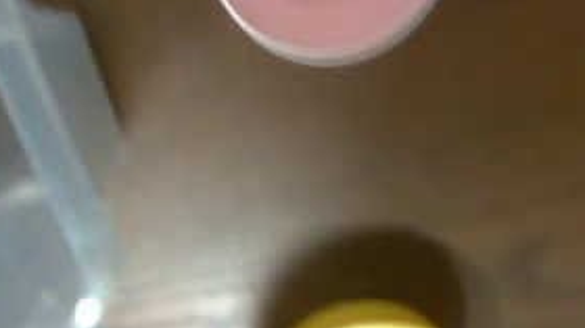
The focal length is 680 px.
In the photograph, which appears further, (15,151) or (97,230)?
(15,151)

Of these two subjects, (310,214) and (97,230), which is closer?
(97,230)

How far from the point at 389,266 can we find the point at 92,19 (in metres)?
0.178

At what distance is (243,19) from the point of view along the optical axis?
217 millimetres

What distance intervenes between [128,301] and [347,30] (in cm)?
17.6

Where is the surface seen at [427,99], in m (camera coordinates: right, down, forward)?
(0.060, -0.028, 0.312)

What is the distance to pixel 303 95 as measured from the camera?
0.309m

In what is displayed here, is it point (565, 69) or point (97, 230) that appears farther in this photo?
point (565, 69)

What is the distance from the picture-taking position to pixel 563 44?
309 millimetres

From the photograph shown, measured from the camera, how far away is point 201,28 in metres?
0.298

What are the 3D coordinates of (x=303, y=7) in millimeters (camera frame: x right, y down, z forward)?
(5, -65, 295)

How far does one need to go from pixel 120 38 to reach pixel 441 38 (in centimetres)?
14.0

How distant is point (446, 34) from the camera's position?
1.000ft

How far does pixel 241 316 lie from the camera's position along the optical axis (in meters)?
0.338

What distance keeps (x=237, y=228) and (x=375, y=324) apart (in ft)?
0.262

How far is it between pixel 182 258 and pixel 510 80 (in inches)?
6.80

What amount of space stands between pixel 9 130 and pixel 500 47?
0.222 m

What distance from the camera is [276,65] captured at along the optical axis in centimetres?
30.4

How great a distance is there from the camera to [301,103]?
309mm

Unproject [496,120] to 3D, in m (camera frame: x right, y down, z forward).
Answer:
(0.093, -0.019, 0.316)

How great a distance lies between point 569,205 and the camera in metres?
0.330
